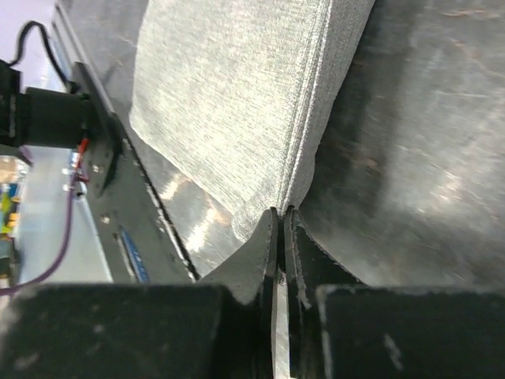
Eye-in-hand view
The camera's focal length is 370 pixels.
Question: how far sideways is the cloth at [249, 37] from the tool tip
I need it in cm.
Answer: 2.0cm to the left

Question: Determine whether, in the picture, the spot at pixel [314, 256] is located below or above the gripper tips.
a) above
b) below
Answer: b

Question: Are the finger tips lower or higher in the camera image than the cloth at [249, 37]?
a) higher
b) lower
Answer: b

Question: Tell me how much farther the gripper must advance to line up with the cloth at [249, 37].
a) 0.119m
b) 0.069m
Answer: a

